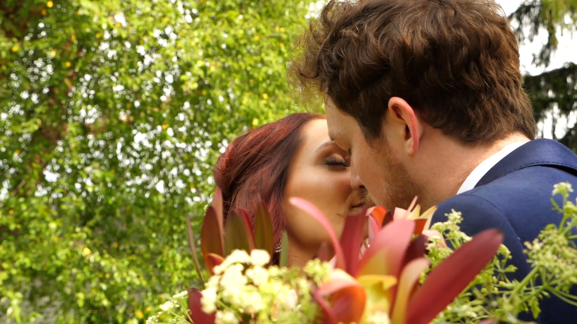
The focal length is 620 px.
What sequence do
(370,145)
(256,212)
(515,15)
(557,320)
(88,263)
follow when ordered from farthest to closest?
(515,15)
(88,263)
(370,145)
(557,320)
(256,212)

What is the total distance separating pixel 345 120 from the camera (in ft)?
7.47

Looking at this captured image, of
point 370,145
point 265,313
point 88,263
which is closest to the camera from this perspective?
point 265,313

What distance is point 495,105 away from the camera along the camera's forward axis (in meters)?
2.13

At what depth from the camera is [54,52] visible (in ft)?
22.1

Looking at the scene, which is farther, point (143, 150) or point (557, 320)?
point (143, 150)

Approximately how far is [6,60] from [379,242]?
7062 mm

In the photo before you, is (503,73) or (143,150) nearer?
(503,73)

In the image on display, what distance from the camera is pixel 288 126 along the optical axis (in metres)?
3.47

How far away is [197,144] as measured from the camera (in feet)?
22.7

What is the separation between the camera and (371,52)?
213cm

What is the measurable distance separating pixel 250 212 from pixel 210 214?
220cm

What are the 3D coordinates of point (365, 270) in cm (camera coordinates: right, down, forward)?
(10, 14, 79)

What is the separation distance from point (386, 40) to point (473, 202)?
2.89 ft

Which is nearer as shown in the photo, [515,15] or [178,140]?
[178,140]

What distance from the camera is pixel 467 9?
2.15 metres

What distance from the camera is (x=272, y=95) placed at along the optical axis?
275 inches

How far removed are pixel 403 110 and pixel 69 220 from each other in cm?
510

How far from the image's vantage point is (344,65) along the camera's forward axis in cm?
225

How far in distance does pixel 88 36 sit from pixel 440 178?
17.9 ft

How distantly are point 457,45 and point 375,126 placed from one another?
15.3 inches

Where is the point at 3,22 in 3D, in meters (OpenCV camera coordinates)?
(-3.20, -1.57, 6.98)

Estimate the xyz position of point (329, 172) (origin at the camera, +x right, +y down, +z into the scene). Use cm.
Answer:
(20, 5, 306)
